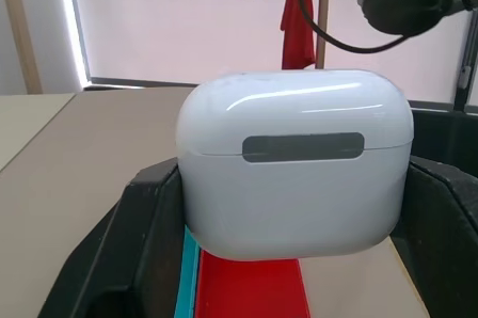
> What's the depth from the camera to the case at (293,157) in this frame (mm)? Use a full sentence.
The camera sees the case at (293,157) at a depth of 85 mm.
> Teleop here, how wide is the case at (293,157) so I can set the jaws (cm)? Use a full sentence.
The breadth of the case at (293,157) is about 4.8 cm.
